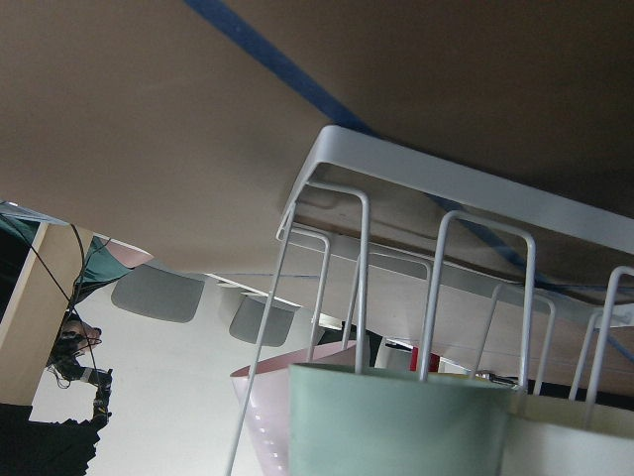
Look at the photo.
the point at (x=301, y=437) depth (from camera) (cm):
14.3
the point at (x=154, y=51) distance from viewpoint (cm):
14.6
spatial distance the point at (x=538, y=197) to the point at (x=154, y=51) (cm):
14.5
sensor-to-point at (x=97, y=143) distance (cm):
23.6
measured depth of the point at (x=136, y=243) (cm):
48.5
